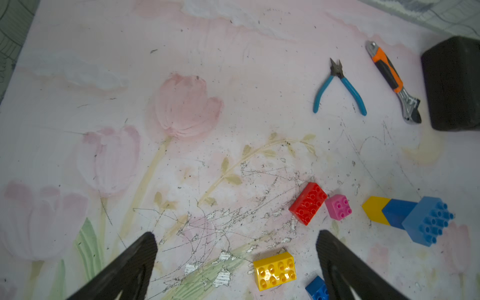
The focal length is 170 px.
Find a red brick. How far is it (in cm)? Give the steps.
Pixel: (307, 202)
Opposite edges: (297, 218), (320, 187)
Span in the image = sqrt((320 - 297)^2 + (218 - 187)^2) = 39 px
Actual span ≈ 6.4 cm
Distance = focal length * actual span / span in the image = 170 * 6.4 / 39 = 27.9 cm
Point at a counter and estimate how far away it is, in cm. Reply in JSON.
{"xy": [234, 77], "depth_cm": 30.9}
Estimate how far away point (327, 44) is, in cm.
36.2
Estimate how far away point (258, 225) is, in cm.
28.4
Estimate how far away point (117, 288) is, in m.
0.068
